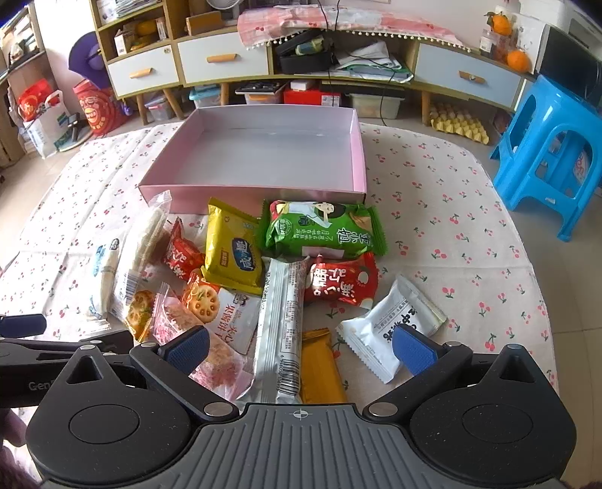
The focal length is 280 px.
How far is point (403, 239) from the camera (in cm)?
28.8
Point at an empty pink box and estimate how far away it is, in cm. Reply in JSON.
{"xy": [359, 158], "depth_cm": 30.7}
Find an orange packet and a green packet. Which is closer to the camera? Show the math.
Orange packet: at (322, 367), depth ≈ 20.5 cm
Green packet: at (324, 230), depth ≈ 24.3 cm
Compare the depths: 20.5 < 24.3
Closer to the camera: orange packet
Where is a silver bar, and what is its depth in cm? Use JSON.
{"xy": [282, 331], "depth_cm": 20.1}
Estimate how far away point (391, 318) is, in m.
0.22
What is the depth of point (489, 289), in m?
0.25
